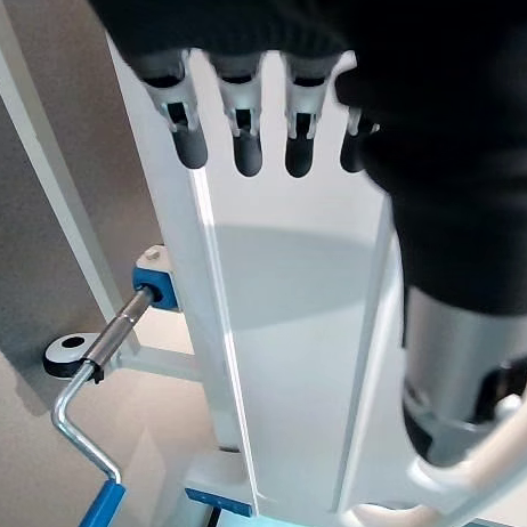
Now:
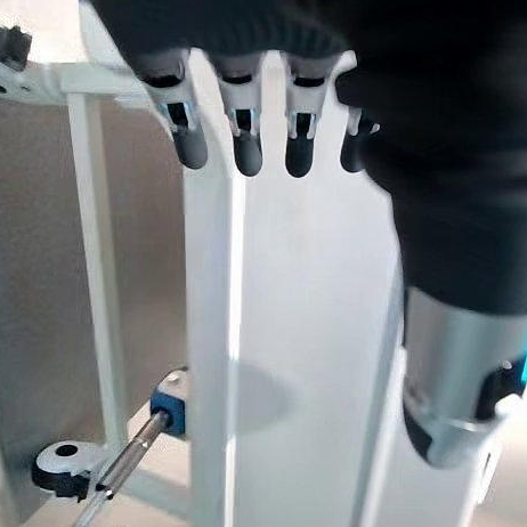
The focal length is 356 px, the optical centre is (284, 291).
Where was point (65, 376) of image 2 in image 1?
[49, 274]
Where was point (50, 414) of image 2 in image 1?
[46, 312]
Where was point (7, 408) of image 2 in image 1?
out of view
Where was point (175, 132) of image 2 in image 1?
on the gripper
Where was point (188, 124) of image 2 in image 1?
on the gripper
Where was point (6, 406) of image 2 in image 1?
out of view
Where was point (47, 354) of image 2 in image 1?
[21, 252]
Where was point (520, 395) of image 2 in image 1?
on the gripper
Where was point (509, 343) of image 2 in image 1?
on the gripper
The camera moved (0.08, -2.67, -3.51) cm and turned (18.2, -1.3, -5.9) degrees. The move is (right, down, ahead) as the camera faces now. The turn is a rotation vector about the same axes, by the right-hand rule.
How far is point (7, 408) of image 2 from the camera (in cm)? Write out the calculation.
Same point in image 1: out of view, so can't triangulate
Estimated depth ≈ 55.3 cm
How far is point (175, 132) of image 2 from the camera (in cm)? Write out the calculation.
Same point in image 1: it moves with the camera, so can't triangulate
Estimated depth ≈ 14.4 cm
